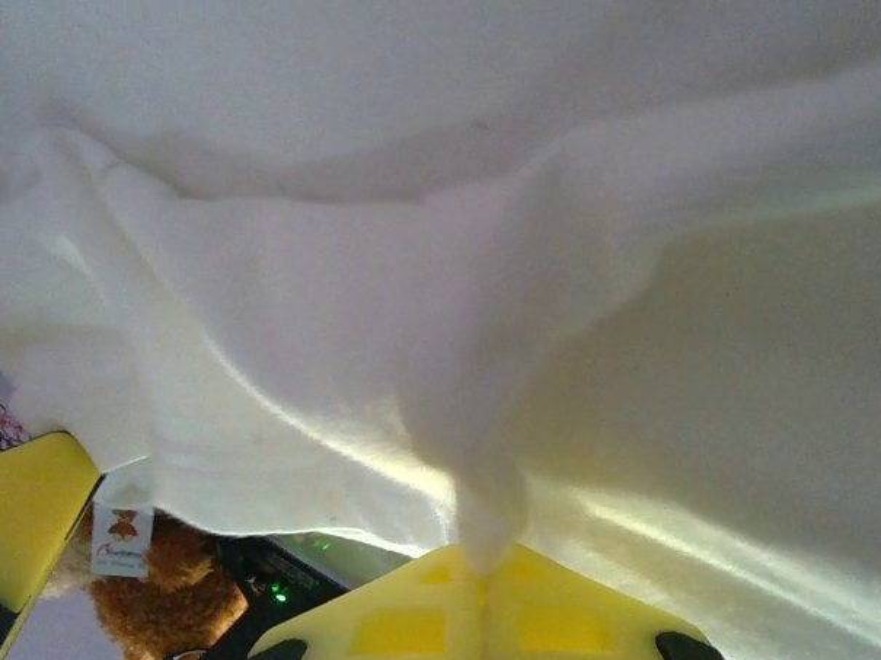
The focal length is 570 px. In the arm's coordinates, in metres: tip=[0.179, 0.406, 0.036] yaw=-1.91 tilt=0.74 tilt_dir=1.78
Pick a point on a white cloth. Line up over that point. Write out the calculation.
White cloth: pixel (439, 292)
Going straight down, the gripper lands at: (546, 487)
Gap right in the picture ≈ -0.025 m
Gap up in the picture ≈ 0.032 m
Picture right, in the arm's axes = (cos(yaw), sin(yaw)) = (cos(-1.91), sin(-1.91)) = (-0.333, -0.943)
Picture up, in the arm's axes = (-sin(yaw), cos(yaw)) = (0.943, -0.333)
Move = gap right · picture right + gap up · picture up = -0.025 · (-0.333, -0.943) + 0.032 · (0.943, -0.333) = (0.039, 0.013) m
Target = tip + move = (0.179, 0.406) + (0.039, 0.013) = (0.218, 0.419) m
Length of the move = √(0.039² + 0.013²) = 0.041 m
Lined up before the move (within 0.02 m)? 0.041 ≥ 0.02, so no
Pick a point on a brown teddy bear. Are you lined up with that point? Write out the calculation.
Brown teddy bear: pixel (153, 590)
Going straight down, the gripper lands at: (546, 487)
Gap right in the picture ≈ -0.225 m
Gap up in the picture ≈ -0.259 m
Picture right, in the arm's axes = (cos(yaw), sin(yaw)) = (cos(-1.91), sin(-1.91)) = (-0.333, -0.943)
Picture up, in the arm's axes = (-sin(yaw), cos(yaw)) = (0.943, -0.333)
Move = gap right · picture right + gap up · picture up = -0.225 · (-0.333, -0.943) + (-0.259) · (0.943, -0.333) = (-0.169, 0.298) m
Target = tip + move = (0.179, 0.406) + (-0.169, 0.298) = (0.010, 0.704) m
Length of the move = √((-0.169)² + 0.298²) = 0.343 m
Lined up (within 0.02 m)? 0.343 ≥ 0.02, so no
